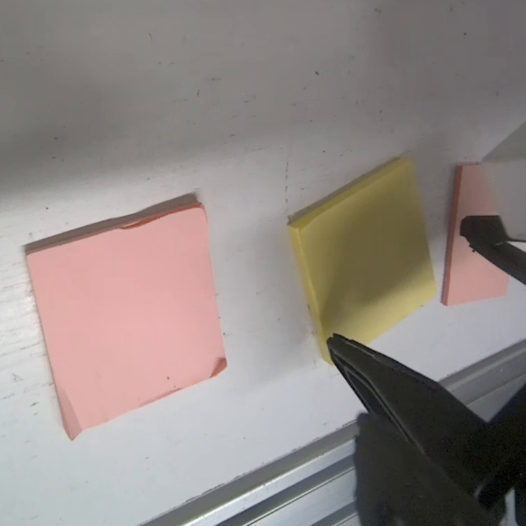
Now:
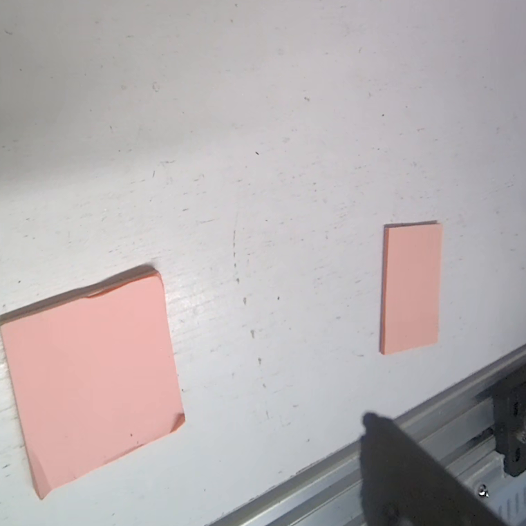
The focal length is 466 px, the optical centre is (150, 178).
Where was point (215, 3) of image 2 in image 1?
out of view
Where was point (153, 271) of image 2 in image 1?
[195, 203]
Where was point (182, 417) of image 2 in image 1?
[223, 361]
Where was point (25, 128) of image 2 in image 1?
[52, 33]
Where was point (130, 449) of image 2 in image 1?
[166, 393]
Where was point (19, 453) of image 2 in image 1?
[48, 391]
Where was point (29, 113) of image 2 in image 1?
[56, 14]
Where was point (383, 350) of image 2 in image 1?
[445, 301]
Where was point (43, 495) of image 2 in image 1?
[73, 436]
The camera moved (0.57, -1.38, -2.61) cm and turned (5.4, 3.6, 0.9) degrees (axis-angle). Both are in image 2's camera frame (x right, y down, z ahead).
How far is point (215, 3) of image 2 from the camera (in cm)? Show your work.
Same point in image 1: out of view, so can't triangulate
Depth by eye ≈ 23.7 cm
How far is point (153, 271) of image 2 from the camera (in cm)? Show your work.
Same point in image 1: (195, 203)
Lens distortion: small, but non-square pixels can throw off triangulation
Depth by eye ≈ 22.8 cm
